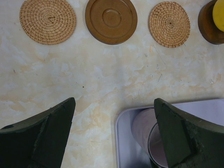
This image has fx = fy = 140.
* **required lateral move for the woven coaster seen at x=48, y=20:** Left
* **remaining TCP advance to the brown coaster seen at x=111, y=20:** 0.200 meters
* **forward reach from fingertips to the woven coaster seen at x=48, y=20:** 0.175 meters
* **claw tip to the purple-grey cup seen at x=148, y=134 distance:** 0.100 meters
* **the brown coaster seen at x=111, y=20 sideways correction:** Left 0.008 meters
